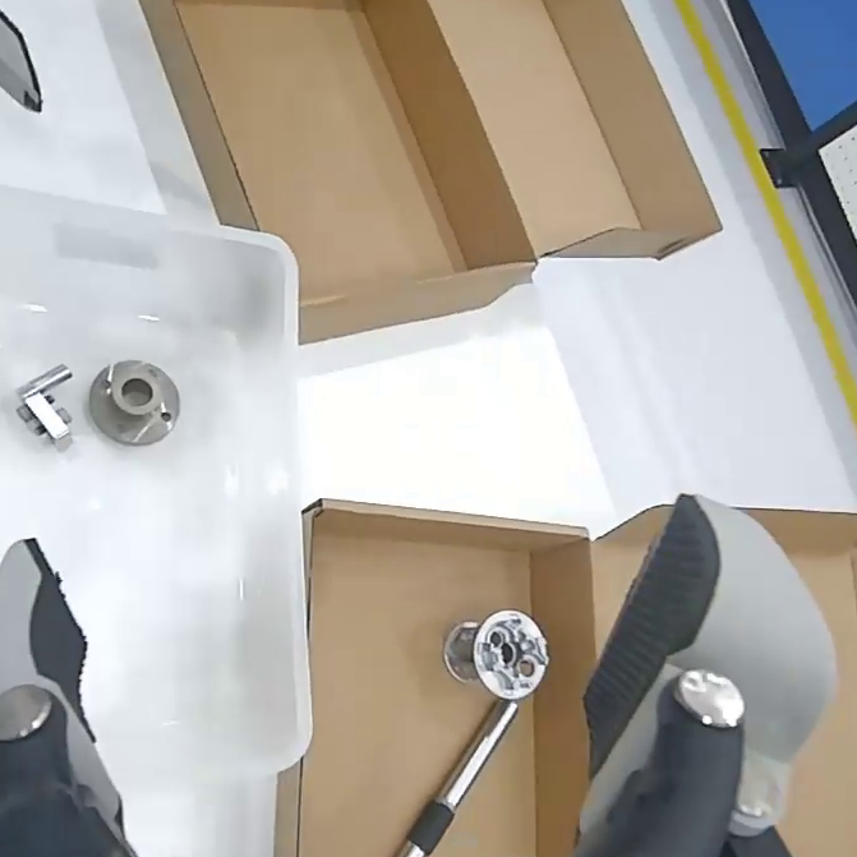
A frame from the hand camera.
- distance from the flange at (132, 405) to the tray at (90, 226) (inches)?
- 4.3 in
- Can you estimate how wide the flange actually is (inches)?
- 2.2 in
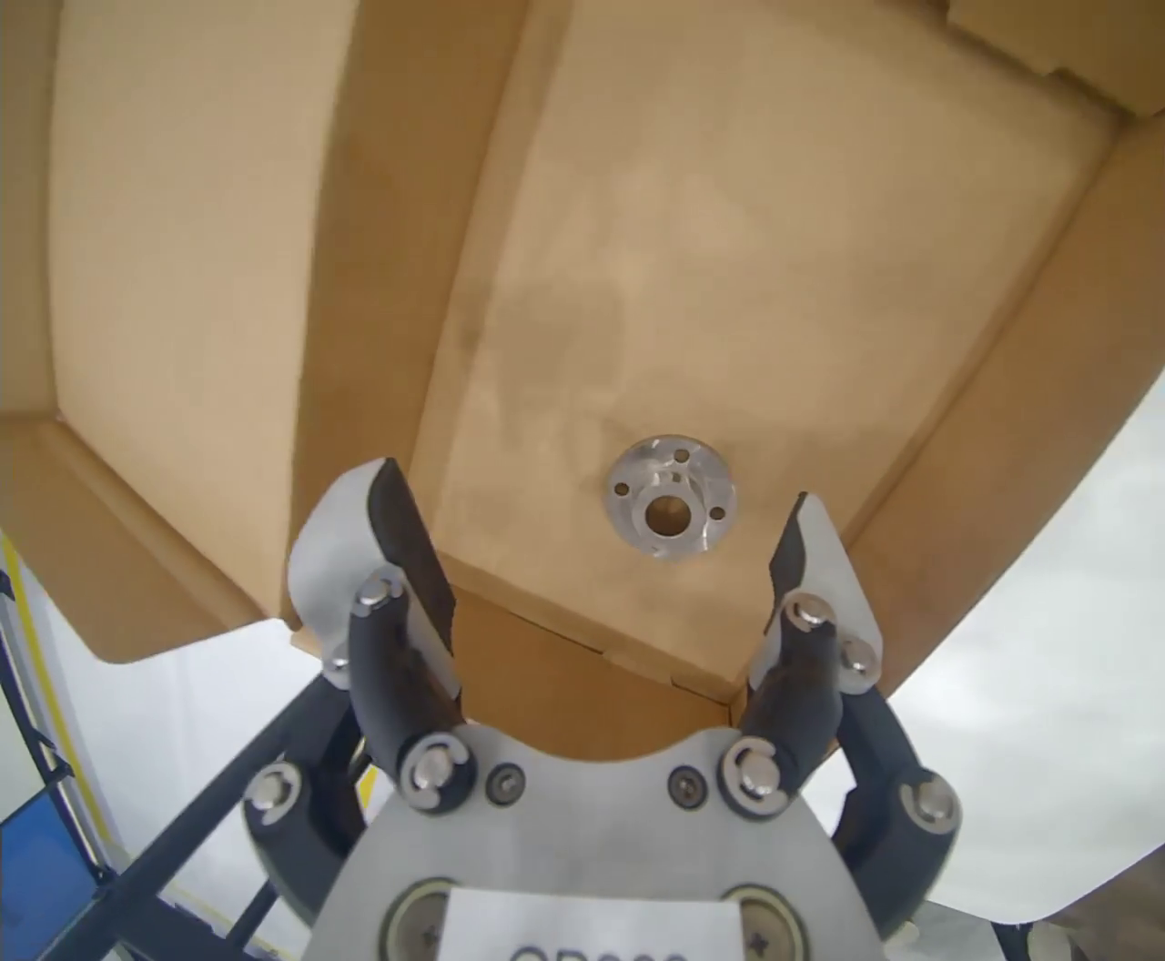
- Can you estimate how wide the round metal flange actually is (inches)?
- 2.2 in
